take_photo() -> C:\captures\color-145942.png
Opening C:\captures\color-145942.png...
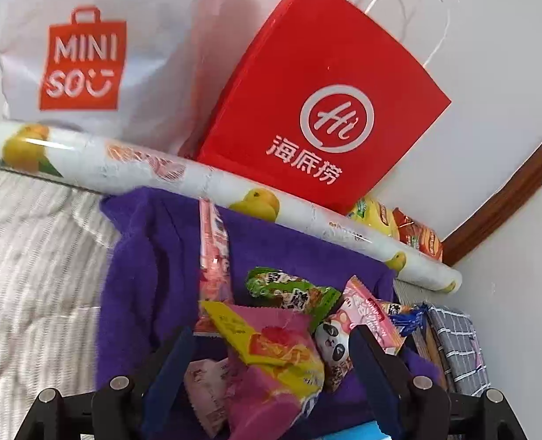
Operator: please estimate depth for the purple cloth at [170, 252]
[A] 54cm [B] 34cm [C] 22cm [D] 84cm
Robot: C
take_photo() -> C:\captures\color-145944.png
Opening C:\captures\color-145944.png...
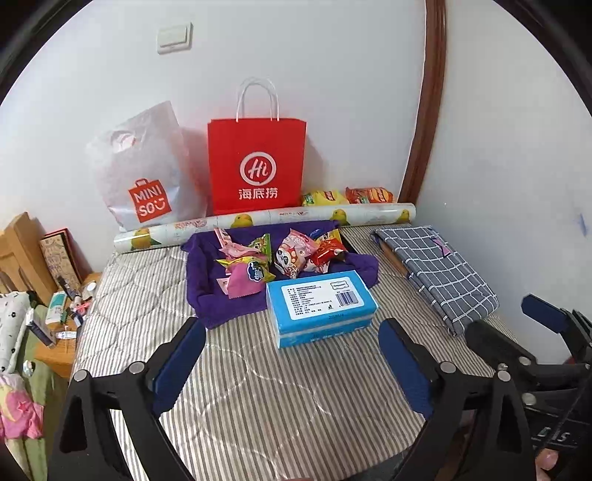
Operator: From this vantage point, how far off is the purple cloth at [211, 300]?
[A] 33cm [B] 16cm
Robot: A
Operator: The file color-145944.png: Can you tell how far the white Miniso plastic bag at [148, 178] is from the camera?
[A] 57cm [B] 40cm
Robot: B
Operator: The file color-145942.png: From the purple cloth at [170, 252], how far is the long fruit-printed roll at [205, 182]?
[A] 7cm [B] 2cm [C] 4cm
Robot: A
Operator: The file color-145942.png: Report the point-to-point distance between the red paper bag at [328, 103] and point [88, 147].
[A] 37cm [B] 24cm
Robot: B
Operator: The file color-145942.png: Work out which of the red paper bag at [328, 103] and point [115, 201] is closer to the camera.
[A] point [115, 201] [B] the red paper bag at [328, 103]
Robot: A
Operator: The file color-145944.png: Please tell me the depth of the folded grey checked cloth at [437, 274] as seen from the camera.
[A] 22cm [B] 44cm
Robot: B
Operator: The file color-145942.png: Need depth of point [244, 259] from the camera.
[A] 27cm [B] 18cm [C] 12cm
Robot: A
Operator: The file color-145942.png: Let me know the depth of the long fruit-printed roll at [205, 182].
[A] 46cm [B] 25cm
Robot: B
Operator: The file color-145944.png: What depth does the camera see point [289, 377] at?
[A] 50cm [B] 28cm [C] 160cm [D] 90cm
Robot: B
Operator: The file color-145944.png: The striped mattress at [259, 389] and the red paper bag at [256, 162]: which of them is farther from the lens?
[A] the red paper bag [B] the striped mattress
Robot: A
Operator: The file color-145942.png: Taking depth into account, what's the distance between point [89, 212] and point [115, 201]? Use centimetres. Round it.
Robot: 3cm
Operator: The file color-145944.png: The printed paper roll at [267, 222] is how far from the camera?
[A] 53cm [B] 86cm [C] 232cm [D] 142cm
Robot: A
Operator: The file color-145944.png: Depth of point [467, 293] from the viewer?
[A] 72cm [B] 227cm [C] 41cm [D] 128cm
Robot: C
